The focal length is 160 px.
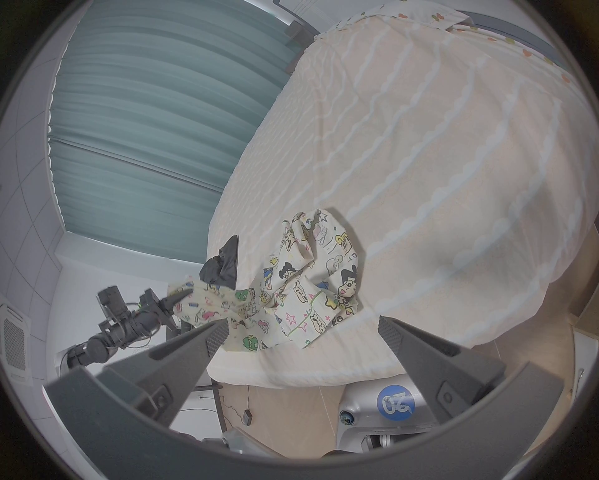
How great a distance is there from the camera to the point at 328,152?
0.342 meters

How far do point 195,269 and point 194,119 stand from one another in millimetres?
2295

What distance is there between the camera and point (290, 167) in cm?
47.7

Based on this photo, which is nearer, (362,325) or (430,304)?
(430,304)

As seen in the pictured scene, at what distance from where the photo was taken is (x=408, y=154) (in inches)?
7.79

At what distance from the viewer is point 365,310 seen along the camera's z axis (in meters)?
0.208

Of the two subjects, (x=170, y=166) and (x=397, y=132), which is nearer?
(x=397, y=132)

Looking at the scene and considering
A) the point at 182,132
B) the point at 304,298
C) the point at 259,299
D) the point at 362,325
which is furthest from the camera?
the point at 182,132

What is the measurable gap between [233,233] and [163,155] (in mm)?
1360

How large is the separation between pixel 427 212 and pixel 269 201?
0.461 m

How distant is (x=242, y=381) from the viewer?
46.9 cm

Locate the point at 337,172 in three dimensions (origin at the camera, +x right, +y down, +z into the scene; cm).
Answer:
(7.9, -13.8, 31.1)

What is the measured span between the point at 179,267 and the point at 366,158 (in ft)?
9.934

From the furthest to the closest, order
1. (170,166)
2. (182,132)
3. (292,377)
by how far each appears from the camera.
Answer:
(170,166) → (182,132) → (292,377)

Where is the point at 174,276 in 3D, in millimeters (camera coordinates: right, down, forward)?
(-2014, 590, 2188)

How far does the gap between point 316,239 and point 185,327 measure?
241.5 cm

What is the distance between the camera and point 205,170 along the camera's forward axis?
1496 mm

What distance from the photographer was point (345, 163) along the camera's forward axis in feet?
0.980

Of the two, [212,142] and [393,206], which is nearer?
[393,206]

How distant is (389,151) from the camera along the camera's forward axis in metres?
0.225

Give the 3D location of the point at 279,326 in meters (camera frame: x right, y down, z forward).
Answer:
(-0.043, 0.189, 0.329)

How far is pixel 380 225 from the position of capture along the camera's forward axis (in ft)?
0.728

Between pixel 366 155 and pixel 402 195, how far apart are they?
11.2cm
